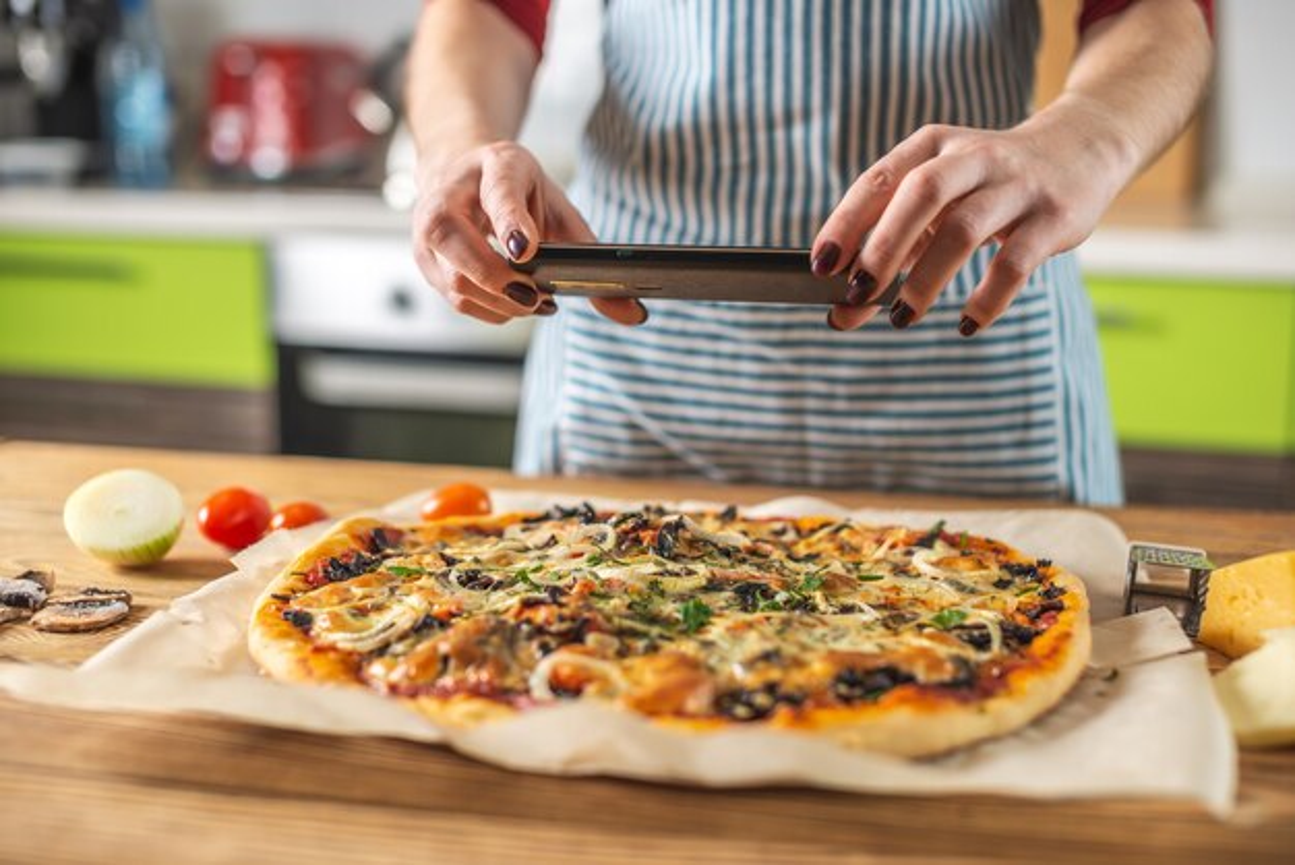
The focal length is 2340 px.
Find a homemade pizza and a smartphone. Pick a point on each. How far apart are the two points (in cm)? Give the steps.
Homemade pizza: pixel (685, 623), depth ≈ 88.5 cm
Smartphone: pixel (687, 274), depth ≈ 90.6 cm
Gap in the image plane ≈ 13.3 cm
Depth gap = 90.6 − 88.5 = 2.1 cm
Straight-line distance = √(gap in the image plane² + depth gap²) = √(13.3² + 2.1²) = 13.5 cm
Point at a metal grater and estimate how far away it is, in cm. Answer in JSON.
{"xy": [1167, 582], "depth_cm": 94.0}
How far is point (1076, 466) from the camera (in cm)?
118.1
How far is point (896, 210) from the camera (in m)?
0.885
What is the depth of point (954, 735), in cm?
80.7
